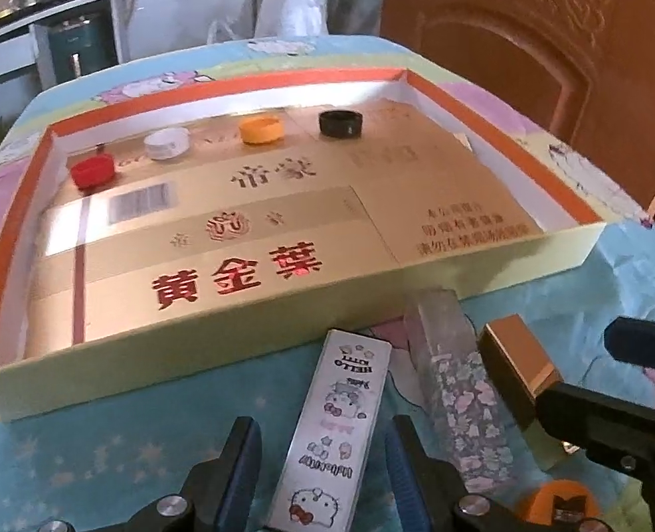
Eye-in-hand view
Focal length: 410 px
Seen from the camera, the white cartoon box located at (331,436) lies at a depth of 12.0 cm.
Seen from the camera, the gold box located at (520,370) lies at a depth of 13.3 cm.
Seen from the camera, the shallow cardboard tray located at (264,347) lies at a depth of 14.8 cm.
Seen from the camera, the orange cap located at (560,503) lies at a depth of 10.0 cm.
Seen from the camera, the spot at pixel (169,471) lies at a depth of 11.5 cm.
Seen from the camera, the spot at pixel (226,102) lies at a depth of 29.6 cm.
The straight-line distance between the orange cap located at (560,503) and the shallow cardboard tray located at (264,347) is 11.9 cm.
